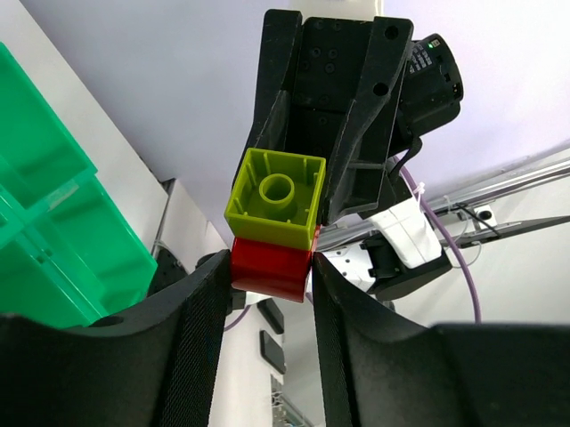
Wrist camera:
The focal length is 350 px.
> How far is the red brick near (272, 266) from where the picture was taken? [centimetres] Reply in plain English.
Measured from the camera, the red brick near (272, 266) is 13.3 centimetres away.
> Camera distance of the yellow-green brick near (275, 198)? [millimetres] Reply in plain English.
The yellow-green brick near (275, 198) is at a depth of 136 millimetres.
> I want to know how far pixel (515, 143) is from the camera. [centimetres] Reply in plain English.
Seen from the camera, pixel (515, 143) lies at a depth of 75.8 centimetres.
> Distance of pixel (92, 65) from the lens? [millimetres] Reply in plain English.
The distance between the lens and pixel (92, 65) is 568 millimetres.
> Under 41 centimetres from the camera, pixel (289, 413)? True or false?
false
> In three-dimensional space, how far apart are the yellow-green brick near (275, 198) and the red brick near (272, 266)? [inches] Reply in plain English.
The vector from the yellow-green brick near (275, 198) to the red brick near (272, 266) has a length of 1.0 inches.
